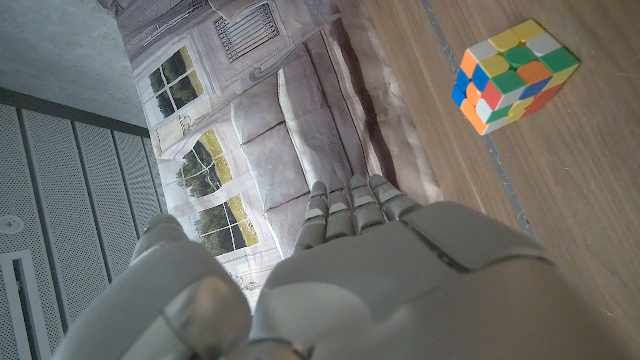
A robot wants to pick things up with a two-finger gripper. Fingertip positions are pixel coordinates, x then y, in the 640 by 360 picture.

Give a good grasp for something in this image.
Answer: [[493, 27], [522, 129]]

